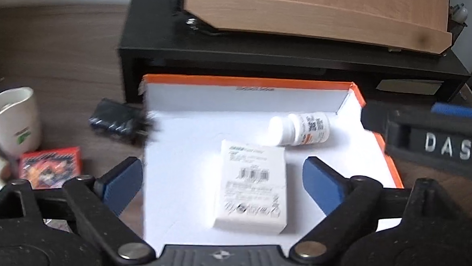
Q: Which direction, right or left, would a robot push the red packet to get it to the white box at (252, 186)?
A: right
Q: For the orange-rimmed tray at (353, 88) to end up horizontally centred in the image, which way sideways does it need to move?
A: left
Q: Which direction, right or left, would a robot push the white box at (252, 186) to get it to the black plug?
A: left
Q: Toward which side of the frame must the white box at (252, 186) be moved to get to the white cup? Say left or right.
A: left
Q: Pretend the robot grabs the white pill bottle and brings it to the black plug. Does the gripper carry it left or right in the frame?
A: left
